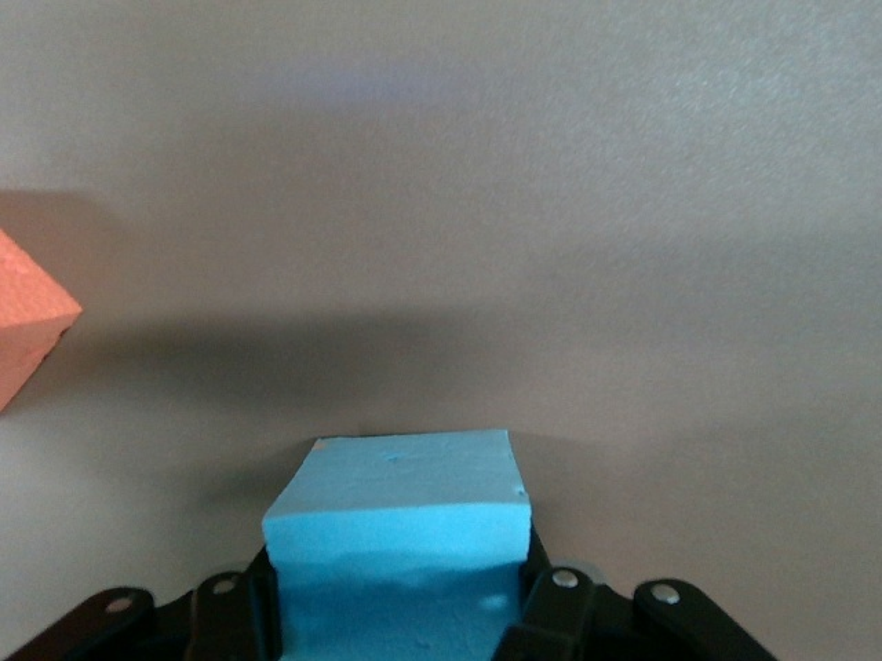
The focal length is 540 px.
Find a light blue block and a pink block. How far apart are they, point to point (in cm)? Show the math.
Light blue block: at (396, 536), depth ≈ 11.8 cm
Pink block: at (37, 310), depth ≈ 17.1 cm
Difference across the image ≈ 13.2 cm
Depth difference = 17.1 − 11.8 = 5.3 cm
Straight-line distance = √(difference across the image² + depth difference²) = √(13.2² + 5.3²) = 14.2 cm
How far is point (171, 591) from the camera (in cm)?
20.4
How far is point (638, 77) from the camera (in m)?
0.150
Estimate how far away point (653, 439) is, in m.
0.170
